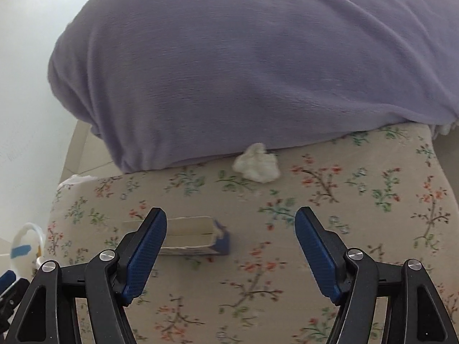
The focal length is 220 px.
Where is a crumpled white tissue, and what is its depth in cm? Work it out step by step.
Position in the image: (257, 167)
Edge pixels: (243, 152), (274, 180)
Apparent size = √((274 − 243)² + (180 − 152)²) = 42 px
True size ≈ 4.3 cm
Distance from the camera = focal length × true size / apparent size = 220 × 4.3 / 42 = 22.5 cm
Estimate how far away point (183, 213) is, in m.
0.24
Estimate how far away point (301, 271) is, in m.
0.17
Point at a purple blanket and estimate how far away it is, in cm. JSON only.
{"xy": [284, 55], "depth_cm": 18.1}
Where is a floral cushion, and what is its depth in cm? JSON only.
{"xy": [266, 296], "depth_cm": 17.1}
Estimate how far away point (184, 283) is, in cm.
19.4
